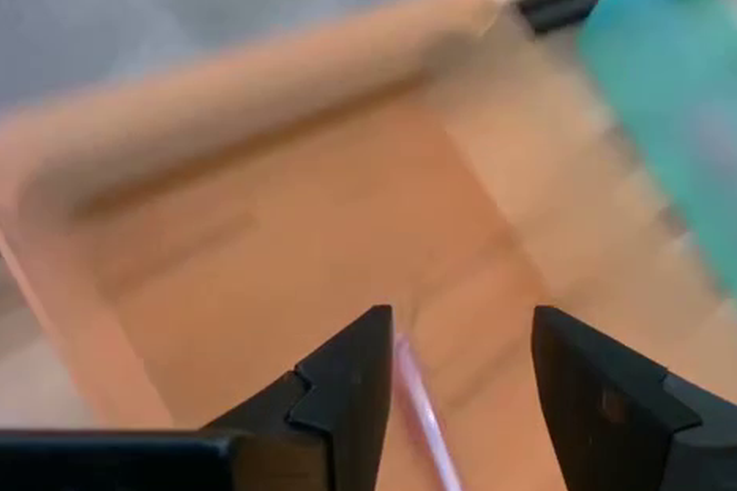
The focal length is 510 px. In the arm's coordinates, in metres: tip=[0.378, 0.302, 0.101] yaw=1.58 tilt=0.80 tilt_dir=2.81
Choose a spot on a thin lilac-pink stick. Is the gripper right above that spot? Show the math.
Thin lilac-pink stick: pixel (425, 412)
Where the gripper would land: (361, 391)
Offset right in the picture ≈ 0.027 m
Offset up in the picture ≈ -0.008 m
Picture right, in the arm's axes = (cos(yaw), sin(yaw)) = (cos(1.58), sin(1.58)) = (-0.009, 1.000)
Picture up, in the arm's axes = (-sin(yaw), cos(yaw)) = (-1.000, -0.009)
Move = offset right · picture right + offset up · picture up = 0.027 · (-0.009, 1.000) + (-0.008) · (-1.000, -0.009) = (0.008, 0.027) m
Goal = tip + move = (0.378, 0.302) + (0.008, 0.027) = (0.386, 0.329) m
Length of the move = √(0.008² + 0.027²) = 0.028 m
Lined up (within 0.02 m)? 0.028 ≥ 0.02, so no
